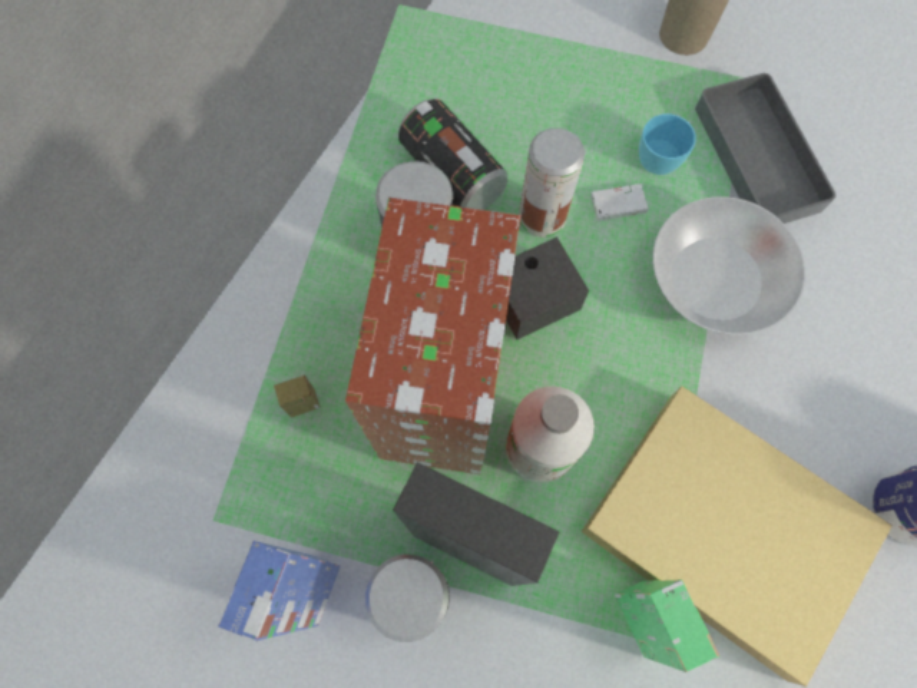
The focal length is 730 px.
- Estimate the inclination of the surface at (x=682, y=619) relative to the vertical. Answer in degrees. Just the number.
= 90
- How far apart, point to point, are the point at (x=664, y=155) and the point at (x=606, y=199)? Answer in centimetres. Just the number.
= 9.4
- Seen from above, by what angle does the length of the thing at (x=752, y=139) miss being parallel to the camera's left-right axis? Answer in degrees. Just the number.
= 72
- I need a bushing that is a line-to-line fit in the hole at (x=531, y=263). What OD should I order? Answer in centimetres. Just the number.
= 1.5
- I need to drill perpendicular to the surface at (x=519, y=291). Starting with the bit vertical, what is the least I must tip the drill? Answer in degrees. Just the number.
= 0
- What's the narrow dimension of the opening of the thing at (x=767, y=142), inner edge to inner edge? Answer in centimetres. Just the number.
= 8.1
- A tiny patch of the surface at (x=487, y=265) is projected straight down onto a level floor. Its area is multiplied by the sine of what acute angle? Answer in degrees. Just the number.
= 90
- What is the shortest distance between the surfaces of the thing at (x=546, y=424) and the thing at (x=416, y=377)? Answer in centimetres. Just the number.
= 2.1
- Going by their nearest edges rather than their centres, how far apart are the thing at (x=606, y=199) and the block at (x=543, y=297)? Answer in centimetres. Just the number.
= 7.0
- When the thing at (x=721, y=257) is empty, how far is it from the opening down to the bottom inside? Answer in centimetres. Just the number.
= 3.7
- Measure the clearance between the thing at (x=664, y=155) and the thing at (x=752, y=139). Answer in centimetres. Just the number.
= 3.8
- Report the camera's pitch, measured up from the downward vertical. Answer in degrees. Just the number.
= 19
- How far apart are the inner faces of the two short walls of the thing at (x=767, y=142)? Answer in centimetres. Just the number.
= 17.1
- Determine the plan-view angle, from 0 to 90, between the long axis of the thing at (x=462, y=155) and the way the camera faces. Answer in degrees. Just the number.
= 38
